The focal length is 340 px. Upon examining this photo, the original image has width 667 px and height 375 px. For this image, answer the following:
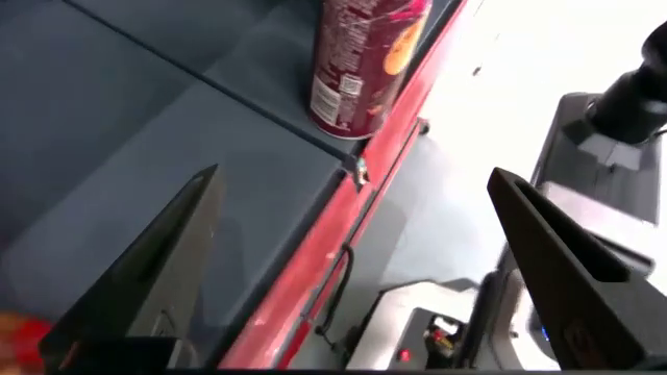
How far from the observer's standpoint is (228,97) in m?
0.27

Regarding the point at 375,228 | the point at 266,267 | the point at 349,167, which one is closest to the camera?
the point at 266,267

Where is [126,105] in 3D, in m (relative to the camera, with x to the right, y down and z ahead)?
(-0.153, -0.067, 0.256)

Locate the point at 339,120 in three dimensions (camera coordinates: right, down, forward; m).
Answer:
(0.005, -0.054, 0.249)

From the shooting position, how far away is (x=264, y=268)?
21.4 cm

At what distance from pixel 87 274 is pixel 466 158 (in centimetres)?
147.2

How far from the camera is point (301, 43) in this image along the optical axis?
31.1 centimetres

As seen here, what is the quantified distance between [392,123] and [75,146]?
236 millimetres

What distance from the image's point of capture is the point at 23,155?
0.746 feet

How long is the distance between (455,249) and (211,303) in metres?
1.20

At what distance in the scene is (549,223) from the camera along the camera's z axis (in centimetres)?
10.2

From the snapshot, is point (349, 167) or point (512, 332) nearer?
point (349, 167)

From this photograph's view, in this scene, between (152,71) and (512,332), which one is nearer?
(152,71)

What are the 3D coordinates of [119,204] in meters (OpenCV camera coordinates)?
(-0.137, 0.006, 0.221)

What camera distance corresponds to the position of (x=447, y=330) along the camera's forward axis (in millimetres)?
960

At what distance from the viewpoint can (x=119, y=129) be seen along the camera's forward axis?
0.807 feet

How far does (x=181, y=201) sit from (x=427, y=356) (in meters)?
0.97

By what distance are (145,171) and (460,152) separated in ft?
4.69

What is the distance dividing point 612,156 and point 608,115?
0.190 feet

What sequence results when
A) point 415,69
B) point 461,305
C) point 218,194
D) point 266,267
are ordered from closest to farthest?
point 218,194
point 266,267
point 415,69
point 461,305

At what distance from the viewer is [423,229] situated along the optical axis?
1293 millimetres

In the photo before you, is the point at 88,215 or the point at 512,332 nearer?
the point at 88,215

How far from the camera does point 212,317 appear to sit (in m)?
0.20
